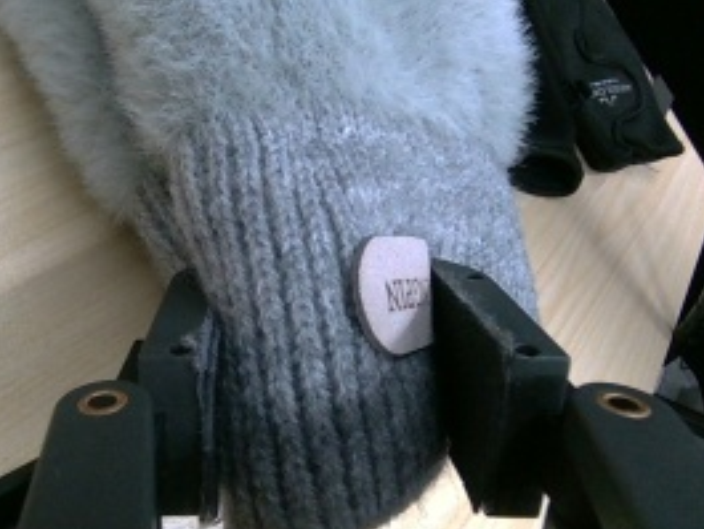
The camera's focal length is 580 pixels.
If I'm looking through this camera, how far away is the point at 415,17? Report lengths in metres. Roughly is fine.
0.12
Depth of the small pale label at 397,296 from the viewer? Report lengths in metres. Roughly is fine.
0.09
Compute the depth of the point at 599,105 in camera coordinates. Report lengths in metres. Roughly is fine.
0.32
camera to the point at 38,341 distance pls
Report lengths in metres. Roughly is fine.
0.11
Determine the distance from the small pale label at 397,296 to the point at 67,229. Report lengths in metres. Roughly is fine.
0.08
